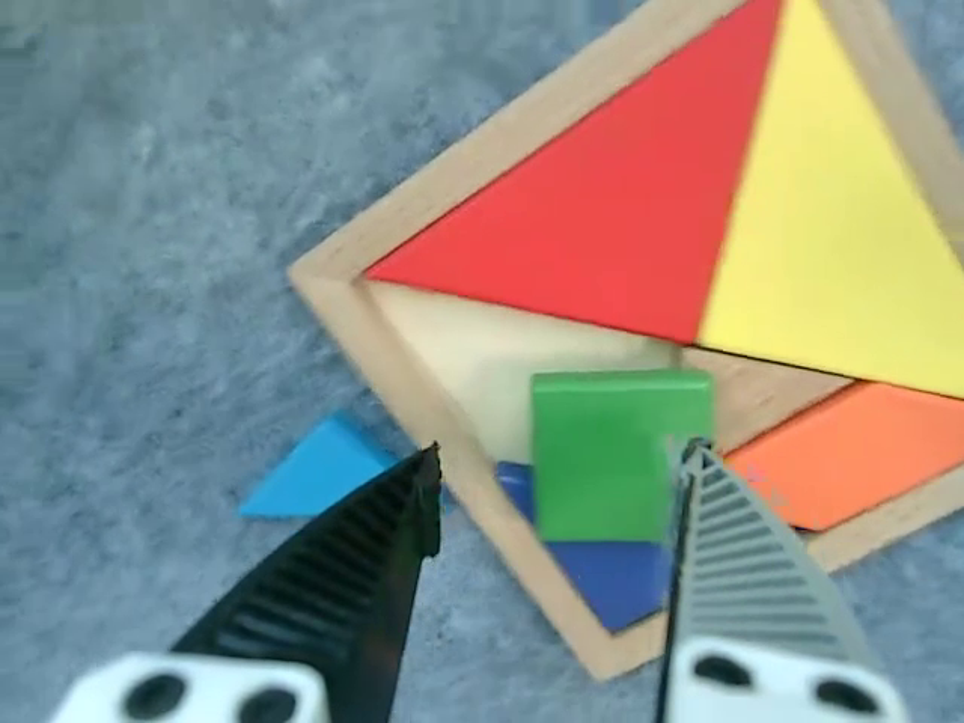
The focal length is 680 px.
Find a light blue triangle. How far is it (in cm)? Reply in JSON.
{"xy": [324, 472], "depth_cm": 15.3}
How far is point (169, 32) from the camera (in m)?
0.139
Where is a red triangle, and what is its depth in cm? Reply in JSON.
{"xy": [603, 226], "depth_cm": 13.3}
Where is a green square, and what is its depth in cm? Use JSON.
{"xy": [618, 454], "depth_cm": 13.9}
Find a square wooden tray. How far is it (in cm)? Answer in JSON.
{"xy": [324, 277], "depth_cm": 14.2}
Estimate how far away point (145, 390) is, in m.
0.161
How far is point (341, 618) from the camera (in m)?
0.087
